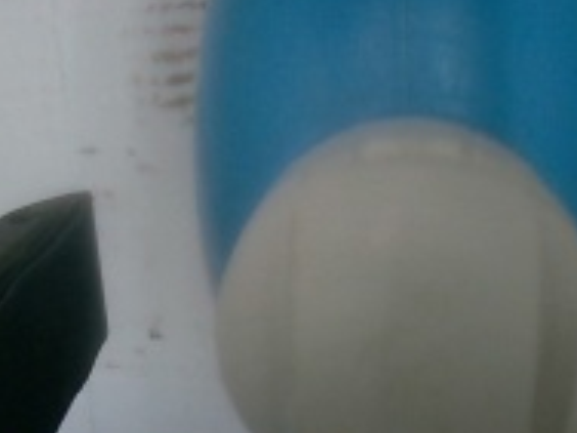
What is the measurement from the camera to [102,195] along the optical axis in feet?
1.138

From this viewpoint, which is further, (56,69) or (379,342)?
(56,69)

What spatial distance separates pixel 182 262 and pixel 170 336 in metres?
0.042

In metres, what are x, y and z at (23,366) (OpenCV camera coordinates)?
(-0.037, 0.021, 0.093)

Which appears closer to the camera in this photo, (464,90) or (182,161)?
(464,90)

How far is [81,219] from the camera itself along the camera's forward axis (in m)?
0.112

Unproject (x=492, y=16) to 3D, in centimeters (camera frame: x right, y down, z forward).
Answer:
(1.8, -1.7, 5.7)

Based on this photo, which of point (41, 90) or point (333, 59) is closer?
point (333, 59)

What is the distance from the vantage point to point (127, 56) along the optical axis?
0.328 meters

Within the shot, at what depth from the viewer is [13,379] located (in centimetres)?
9.0

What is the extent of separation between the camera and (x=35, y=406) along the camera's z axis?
0.316ft

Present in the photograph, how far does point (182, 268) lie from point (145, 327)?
0.131ft

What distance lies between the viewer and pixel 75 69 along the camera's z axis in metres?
0.334

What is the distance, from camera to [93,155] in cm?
34.2

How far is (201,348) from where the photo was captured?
0.358 meters

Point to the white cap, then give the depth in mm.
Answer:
(412, 345), 43 mm

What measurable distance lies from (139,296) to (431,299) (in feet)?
1.076
